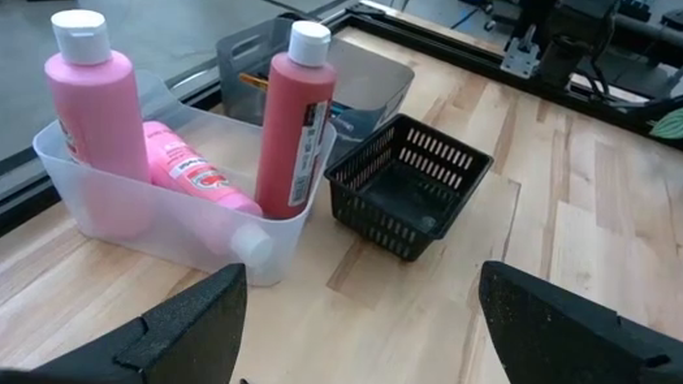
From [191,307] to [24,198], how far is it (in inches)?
12.63

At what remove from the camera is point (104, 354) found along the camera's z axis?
0.06 metres

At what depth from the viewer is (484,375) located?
0.30 m

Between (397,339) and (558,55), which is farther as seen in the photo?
(558,55)

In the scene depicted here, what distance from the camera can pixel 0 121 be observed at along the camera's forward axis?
165.6 centimetres

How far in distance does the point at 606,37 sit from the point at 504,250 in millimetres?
433

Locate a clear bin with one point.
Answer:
[102,195]

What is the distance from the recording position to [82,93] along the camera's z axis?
0.782 ft

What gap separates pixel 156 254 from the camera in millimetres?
315

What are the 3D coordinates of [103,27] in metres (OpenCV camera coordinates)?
(-0.137, -0.095, 0.239)

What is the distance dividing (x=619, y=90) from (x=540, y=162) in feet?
1.17

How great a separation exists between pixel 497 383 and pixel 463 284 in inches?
3.41

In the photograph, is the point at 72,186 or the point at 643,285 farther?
the point at 643,285

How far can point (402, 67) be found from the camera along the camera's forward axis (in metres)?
0.48

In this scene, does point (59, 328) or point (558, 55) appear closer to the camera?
point (59, 328)

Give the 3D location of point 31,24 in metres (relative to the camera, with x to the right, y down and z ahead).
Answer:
(-1.700, -0.922, 2.256)

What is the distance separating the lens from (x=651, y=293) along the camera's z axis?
0.40m

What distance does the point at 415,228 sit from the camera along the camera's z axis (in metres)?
0.33
